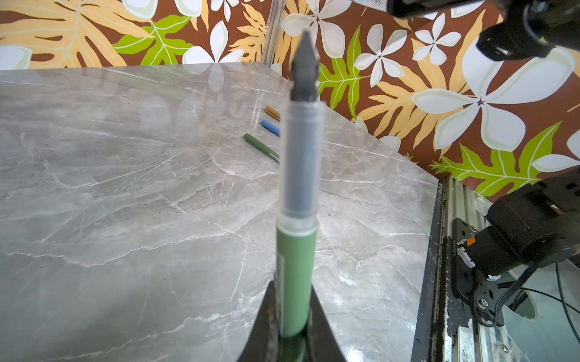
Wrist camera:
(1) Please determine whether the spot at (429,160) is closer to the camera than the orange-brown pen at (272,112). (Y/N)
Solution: N.
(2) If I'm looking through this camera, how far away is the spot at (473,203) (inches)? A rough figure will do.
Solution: About 21in from the camera.
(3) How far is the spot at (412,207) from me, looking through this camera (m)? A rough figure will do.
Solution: The depth is 0.44m.
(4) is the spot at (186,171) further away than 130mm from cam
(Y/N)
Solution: Y.
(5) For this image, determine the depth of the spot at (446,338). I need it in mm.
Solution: It's roughly 263mm from the lens.
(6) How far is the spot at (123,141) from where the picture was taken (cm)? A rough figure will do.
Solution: The spot at (123,141) sits about 31cm away.
